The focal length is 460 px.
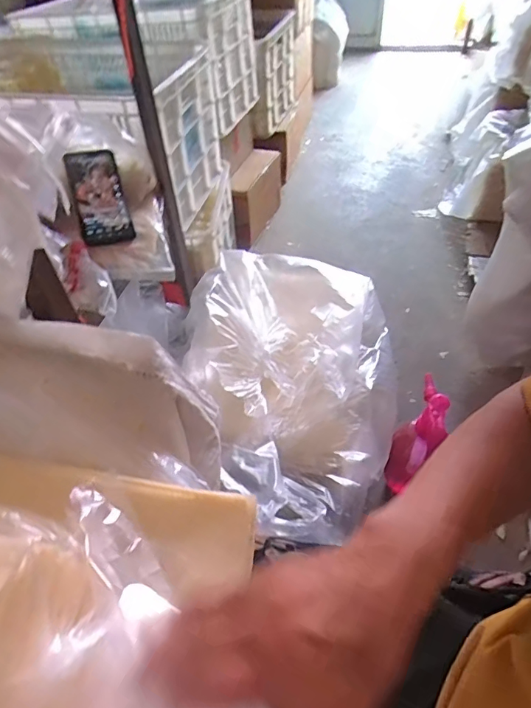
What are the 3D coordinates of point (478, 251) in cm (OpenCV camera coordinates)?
(70.2, -33.7, 151.6)

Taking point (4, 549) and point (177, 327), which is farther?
point (177, 327)

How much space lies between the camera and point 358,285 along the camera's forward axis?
36.41 inches

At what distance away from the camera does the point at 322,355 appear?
785 millimetres

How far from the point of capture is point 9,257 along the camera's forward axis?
14.96 inches

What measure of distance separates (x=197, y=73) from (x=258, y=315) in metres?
0.610

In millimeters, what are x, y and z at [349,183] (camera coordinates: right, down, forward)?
(340, -692, 1865)

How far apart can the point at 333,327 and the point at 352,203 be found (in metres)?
1.115

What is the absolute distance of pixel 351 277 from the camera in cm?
96.1

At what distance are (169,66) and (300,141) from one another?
3.243 ft

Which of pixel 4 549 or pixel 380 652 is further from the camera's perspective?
pixel 4 549

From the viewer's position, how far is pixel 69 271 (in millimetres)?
637

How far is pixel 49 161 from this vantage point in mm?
704

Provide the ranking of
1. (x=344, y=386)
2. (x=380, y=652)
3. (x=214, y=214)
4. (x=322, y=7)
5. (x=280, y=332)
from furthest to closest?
1. (x=322, y=7)
2. (x=214, y=214)
3. (x=280, y=332)
4. (x=344, y=386)
5. (x=380, y=652)

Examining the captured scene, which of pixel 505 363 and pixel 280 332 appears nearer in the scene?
pixel 280 332

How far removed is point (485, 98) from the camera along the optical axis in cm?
143.0

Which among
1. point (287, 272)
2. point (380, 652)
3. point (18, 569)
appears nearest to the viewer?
point (380, 652)

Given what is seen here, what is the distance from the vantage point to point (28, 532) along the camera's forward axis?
0.974 ft

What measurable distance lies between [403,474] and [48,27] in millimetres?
1440

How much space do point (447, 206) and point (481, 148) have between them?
0.855 ft

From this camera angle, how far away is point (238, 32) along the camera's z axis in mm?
1336

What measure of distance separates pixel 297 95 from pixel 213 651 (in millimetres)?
2153

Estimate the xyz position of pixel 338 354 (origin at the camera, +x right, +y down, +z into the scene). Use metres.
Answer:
(0.131, 0.001, 0.828)
